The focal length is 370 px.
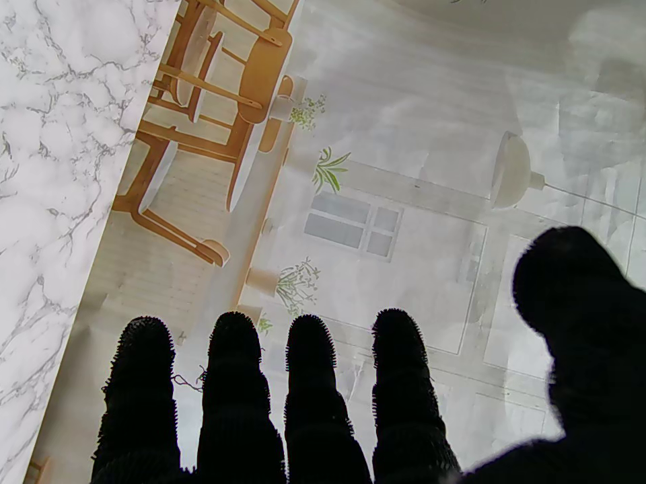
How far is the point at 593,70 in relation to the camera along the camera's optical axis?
2.324ft

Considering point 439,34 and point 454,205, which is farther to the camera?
point 439,34

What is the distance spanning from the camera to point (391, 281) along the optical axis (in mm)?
603

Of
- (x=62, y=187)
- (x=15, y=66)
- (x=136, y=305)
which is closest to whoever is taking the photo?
(x=15, y=66)

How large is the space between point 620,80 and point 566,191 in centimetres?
27.2

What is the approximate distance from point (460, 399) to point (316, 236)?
34.7cm

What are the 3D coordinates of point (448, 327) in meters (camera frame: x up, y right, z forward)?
(-0.138, 0.204, 0.596)

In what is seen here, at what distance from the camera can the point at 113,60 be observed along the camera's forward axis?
360mm

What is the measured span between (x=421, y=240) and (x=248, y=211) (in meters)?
0.290

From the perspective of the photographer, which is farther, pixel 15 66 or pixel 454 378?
pixel 454 378

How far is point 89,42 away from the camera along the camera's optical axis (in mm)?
317

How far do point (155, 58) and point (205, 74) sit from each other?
164 millimetres

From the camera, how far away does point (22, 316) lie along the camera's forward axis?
341 millimetres

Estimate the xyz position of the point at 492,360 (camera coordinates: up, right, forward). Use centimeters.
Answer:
(-19.3, 27.5, 59.3)

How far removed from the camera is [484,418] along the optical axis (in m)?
0.579

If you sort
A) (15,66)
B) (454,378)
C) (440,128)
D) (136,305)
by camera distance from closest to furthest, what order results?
(15,66), (136,305), (454,378), (440,128)

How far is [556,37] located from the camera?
719 millimetres

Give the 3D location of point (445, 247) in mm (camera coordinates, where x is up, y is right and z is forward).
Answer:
(-9, 205, 616)

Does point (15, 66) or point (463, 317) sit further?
point (463, 317)

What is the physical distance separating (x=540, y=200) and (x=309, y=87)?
0.452 metres

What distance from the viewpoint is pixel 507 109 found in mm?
674

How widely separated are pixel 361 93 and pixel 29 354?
1.984 ft

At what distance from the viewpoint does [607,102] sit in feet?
2.288
